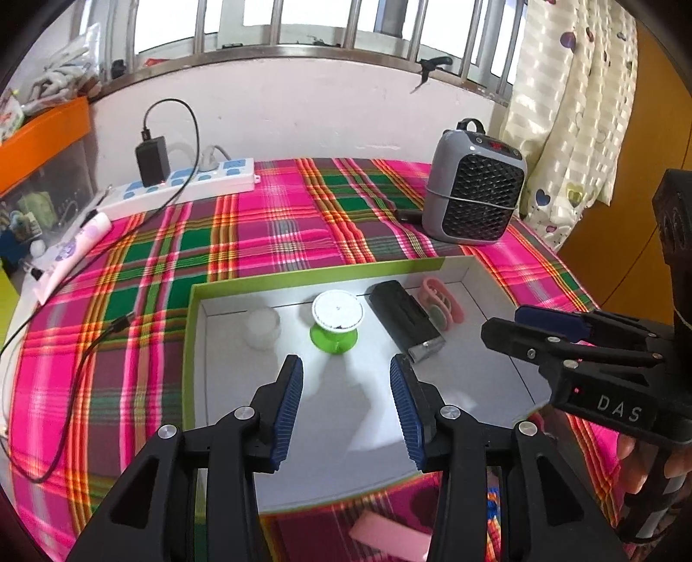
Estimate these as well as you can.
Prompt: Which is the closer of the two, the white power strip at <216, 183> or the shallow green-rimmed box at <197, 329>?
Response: the shallow green-rimmed box

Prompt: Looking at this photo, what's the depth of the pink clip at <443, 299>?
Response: 210 millimetres

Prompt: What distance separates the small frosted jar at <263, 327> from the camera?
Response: 167 millimetres

